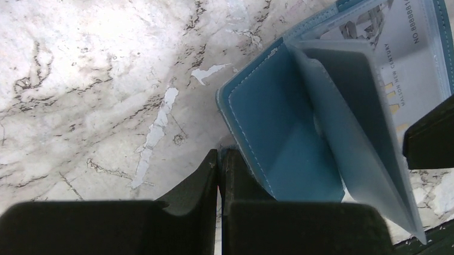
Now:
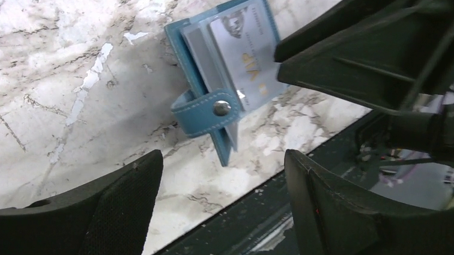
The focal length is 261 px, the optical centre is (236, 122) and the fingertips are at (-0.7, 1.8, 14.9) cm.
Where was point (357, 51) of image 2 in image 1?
out of view
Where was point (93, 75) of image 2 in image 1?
[157, 130]
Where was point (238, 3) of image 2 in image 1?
out of view
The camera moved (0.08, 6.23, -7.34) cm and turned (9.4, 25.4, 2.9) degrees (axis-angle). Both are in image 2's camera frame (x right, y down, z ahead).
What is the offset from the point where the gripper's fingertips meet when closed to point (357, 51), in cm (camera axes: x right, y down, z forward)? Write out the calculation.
Match in image 1: out of view, so can't triangulate
Depth ≈ 15.7 cm
Right of the camera = (x − centre x) × depth ÷ focal length = (357 − 236) × 15.7 ÷ 261 = 7.3 cm
Down from the camera = (y − centre y) × depth ÷ focal length = (51 − 122) × 15.7 ÷ 261 = -4.3 cm
Offset = (right, down, depth) − fingertips = (7.3, -4.3, 15.7) − (-0.7, 1.8, 14.9) = (8.0, -6.1, 0.8) cm
Between the fingers? no
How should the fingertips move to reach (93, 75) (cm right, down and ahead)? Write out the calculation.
Match in image 1: (157, 130)
Lens distortion: small
With the camera's turn undone = (157, 130) rotated by (-9.4, -25.4, -2.9) degrees = (-4, 192)
Parallax in y = 192 − 75 = 117 px
Pixels from centre = 192 − 122 = 70 px
Depth = (focal length × move down − pixels from centre × move ahead) ÷ parallax = (261 × 6.23 − 70 × (-7.34)) ÷ 117 = (1626.03 − (-513.8)) ÷ 117 = 2139.83 ÷ 117 = 18.3 cm
Right of the camera = (x − centre x) × depth ÷ focal length = (93 − 236) × 18.3 ÷ 261 = -10.0 cm
Down from the camera = (y − centre y) × depth ÷ focal length = (75 − 122) × 18.3 ÷ 261 = -3.3 cm
Offset = (right, down, depth) − fingertips = (-10.0, -3.3, 18.3) − (-0.7, 1.8, 14.9) = (-9.3, -5.1, 3.4) cm
Between the fingers? no
